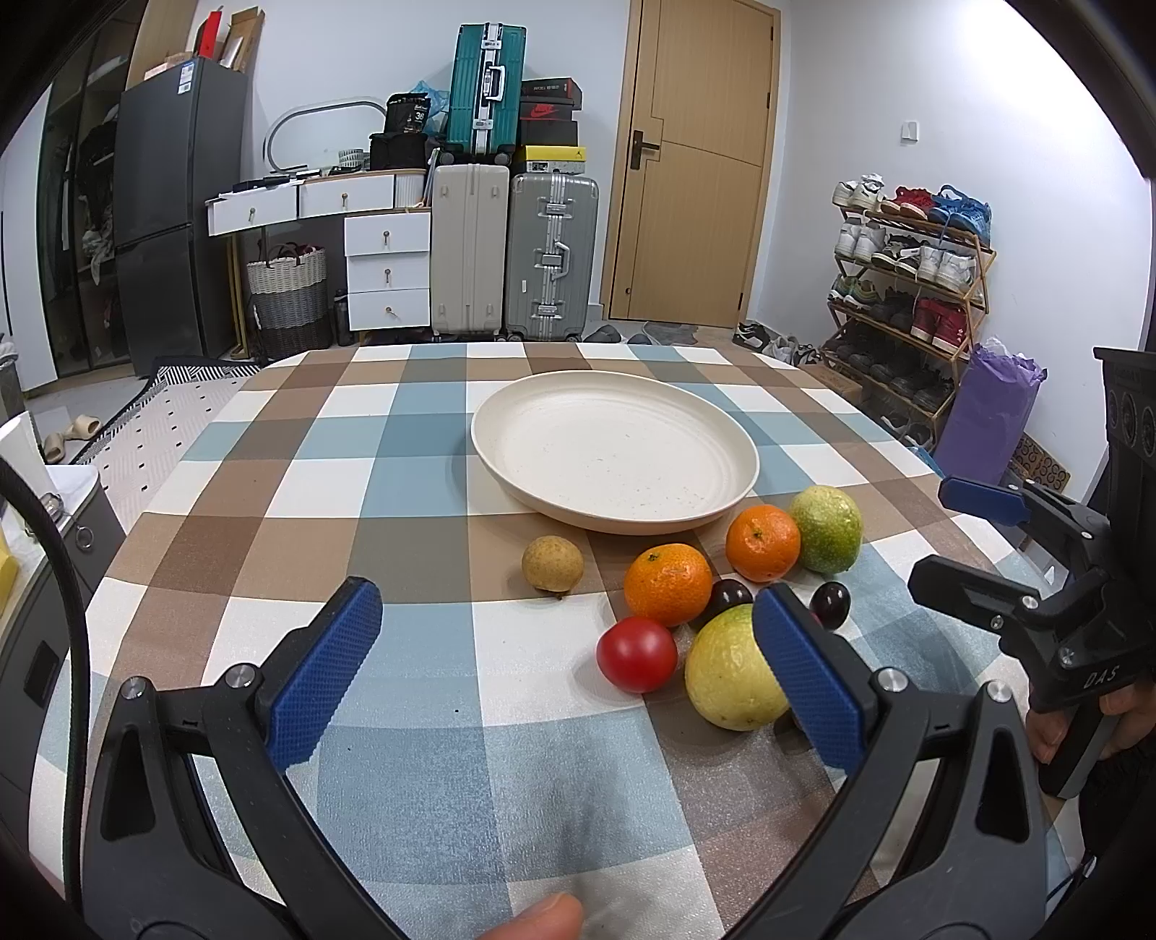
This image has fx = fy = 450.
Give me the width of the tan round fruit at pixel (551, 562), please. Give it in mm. around 28 mm
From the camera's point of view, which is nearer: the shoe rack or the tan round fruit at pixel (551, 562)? the tan round fruit
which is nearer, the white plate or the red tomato the red tomato
